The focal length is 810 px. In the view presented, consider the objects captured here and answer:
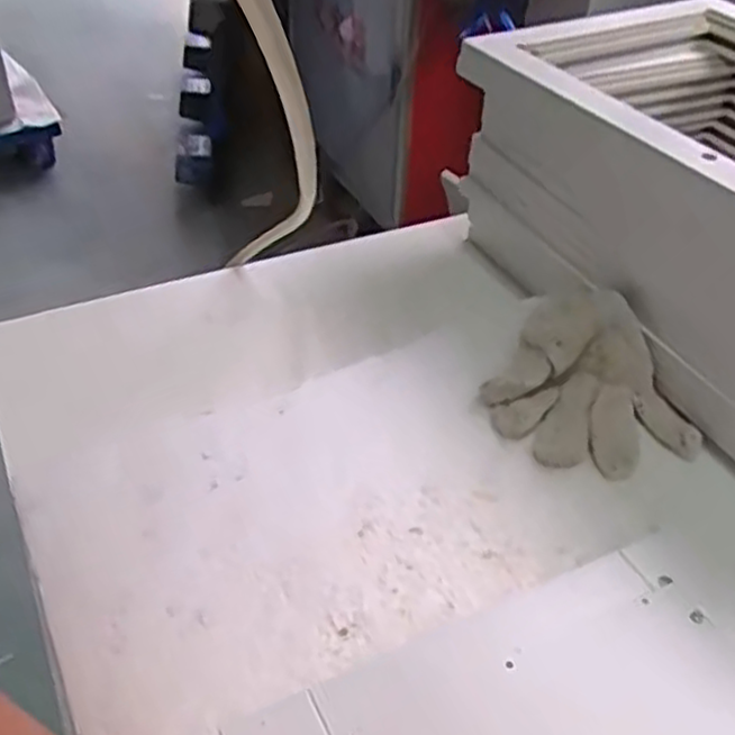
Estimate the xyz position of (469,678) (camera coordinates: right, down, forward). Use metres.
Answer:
(0.045, 0.139, 0.357)

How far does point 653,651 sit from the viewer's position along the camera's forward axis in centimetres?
37.6

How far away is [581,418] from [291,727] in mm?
256

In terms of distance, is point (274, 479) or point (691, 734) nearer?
point (691, 734)

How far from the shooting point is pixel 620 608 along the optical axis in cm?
38.7

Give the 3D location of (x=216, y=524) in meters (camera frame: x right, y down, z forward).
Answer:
(-0.082, 0.085, 0.436)

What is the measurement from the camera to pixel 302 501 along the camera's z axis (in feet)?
1.468

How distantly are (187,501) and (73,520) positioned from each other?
2.44 inches

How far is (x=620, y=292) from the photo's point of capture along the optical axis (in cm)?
52.9

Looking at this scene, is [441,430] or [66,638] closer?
[66,638]

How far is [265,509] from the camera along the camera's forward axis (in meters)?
0.443

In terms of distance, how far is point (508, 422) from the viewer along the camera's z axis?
498 millimetres

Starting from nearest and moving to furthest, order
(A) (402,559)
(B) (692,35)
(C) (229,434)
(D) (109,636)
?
1. (D) (109,636)
2. (A) (402,559)
3. (C) (229,434)
4. (B) (692,35)

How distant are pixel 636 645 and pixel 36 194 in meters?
2.495

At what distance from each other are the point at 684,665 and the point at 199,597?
235 mm

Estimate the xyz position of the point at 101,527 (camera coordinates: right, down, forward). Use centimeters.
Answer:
(-14.6, 8.8, 44.2)

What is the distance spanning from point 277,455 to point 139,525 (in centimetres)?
8.6

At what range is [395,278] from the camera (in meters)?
0.700

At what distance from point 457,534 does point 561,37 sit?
0.388 meters

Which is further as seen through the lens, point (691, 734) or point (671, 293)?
point (671, 293)

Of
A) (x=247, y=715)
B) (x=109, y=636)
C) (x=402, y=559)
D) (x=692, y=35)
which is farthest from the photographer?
(x=692, y=35)

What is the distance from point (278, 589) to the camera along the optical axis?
40.3 cm

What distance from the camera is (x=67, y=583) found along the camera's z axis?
411mm
